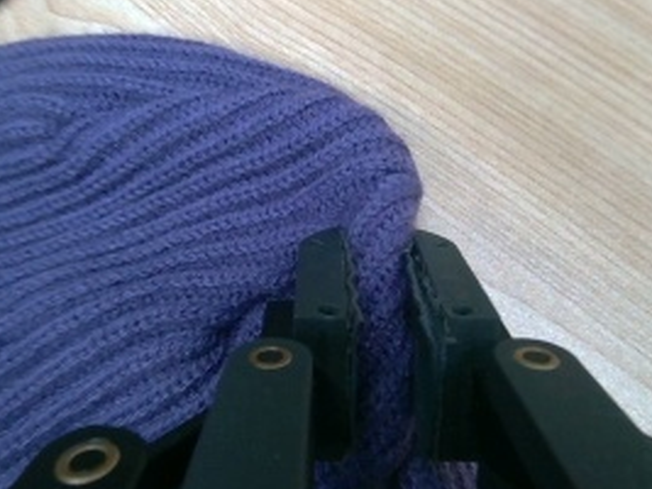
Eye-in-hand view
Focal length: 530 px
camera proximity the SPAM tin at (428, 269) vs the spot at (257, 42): not in the image
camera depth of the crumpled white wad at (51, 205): not in the image
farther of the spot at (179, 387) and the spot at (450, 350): the spot at (179, 387)
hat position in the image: (79, 228)
